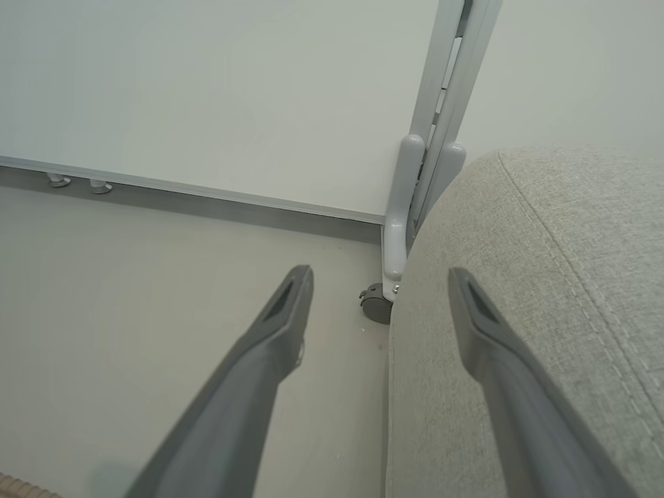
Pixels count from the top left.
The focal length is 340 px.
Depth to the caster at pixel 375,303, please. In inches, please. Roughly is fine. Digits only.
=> 20
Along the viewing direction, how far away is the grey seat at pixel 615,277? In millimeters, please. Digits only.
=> 130
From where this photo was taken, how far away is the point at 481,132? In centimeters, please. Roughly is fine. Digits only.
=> 51
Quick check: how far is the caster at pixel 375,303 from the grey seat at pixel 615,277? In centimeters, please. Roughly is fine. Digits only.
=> 38
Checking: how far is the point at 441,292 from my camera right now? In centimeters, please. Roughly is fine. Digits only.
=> 22
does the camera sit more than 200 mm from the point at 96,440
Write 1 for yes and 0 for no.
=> 1
